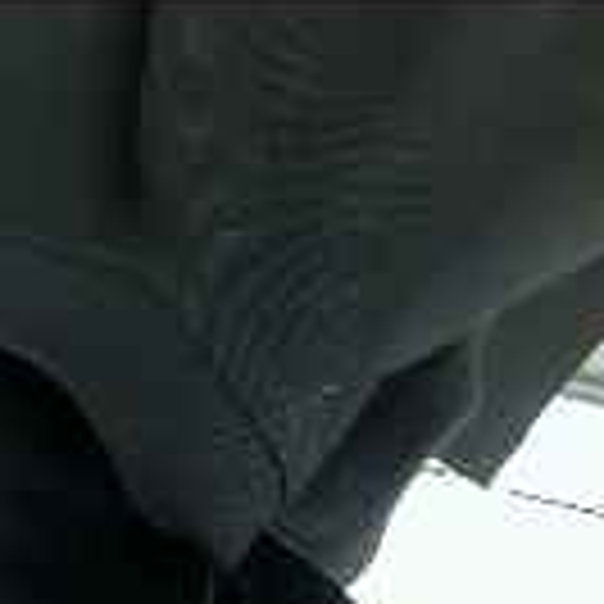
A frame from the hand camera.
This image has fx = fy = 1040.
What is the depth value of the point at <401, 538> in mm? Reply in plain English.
That's 401 millimetres.
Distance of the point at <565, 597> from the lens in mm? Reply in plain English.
406 millimetres from the camera.
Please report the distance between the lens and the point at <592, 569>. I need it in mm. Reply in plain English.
Its depth is about 404 millimetres.
